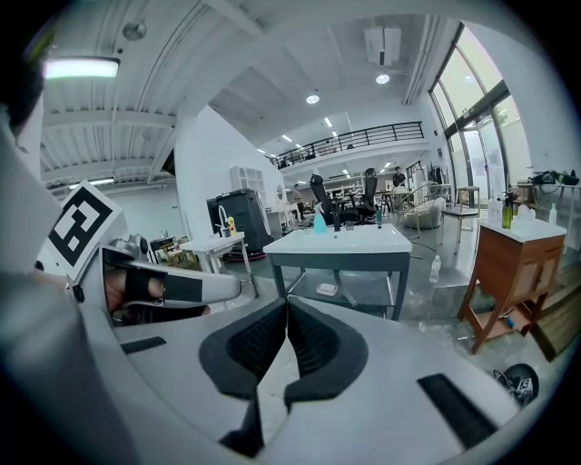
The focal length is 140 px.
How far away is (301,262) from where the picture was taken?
0.66 metres

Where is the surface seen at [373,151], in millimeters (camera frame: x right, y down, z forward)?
(3546, -3322, 4745)

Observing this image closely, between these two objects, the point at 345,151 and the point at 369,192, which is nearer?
the point at 369,192

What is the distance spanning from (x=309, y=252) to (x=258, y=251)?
146.6cm

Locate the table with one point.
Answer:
[349,241]

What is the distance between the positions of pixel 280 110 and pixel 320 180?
5.86 meters

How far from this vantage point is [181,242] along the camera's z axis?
1.89 meters

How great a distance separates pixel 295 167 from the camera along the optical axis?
21.186 ft

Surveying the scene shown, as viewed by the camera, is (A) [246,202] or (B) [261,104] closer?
(A) [246,202]

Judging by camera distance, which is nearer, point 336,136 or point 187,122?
point 187,122

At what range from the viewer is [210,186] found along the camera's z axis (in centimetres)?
254.7

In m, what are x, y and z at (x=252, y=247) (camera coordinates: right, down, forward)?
(-0.517, 0.245, 1.917)

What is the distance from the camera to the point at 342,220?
6.283ft

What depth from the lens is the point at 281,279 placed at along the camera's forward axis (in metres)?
0.82

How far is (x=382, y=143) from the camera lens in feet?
14.48

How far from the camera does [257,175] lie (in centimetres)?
367.3

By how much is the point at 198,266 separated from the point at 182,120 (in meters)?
2.20

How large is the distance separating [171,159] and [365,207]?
432.1 cm
